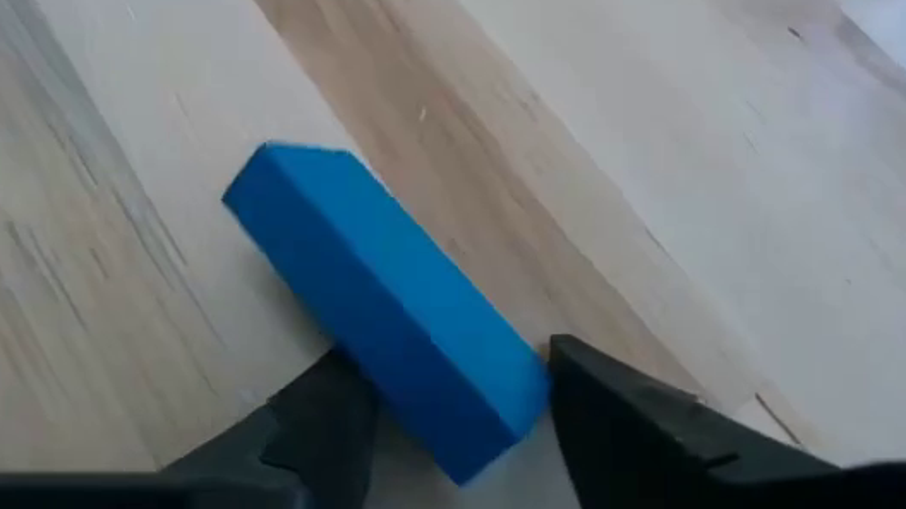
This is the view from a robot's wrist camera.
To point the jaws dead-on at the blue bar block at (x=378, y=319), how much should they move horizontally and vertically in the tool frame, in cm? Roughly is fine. Left: 2 cm, up: 2 cm.
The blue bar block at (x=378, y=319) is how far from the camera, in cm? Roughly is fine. 8 cm.
